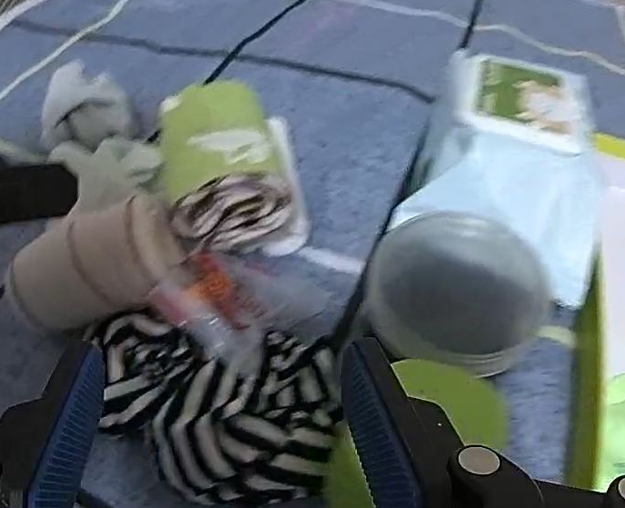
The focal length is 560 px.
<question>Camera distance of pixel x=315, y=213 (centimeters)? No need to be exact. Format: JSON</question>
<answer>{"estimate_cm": 30}</answer>
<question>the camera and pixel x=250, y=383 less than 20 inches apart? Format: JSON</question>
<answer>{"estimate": true}</answer>
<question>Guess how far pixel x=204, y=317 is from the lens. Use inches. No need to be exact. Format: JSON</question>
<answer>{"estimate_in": 8}</answer>
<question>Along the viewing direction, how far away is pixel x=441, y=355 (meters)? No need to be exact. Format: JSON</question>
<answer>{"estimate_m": 0.18}</answer>
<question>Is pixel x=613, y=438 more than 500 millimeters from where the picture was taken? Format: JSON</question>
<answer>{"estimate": false}</answer>
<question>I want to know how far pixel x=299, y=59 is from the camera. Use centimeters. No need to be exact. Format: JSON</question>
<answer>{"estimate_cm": 41}</answer>
